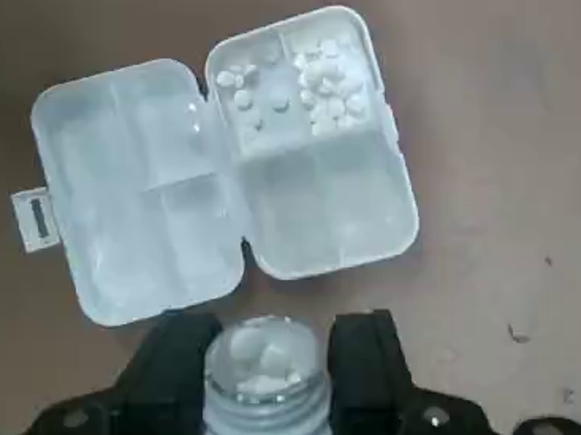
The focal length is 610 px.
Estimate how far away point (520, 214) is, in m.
0.28
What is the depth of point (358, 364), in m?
0.12
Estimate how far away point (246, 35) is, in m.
0.26
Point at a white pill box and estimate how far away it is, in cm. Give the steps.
Pixel: (163, 173)
Endpoints: (19, 228), (394, 122)
Apparent size = sqrt((394 - 19)**2 + (228 - 122)**2) = 390 px
True size ~ 16.3 cm
Distance = focal length * true size / apparent size = 610 * 16.3 / 390 = 25.5 cm
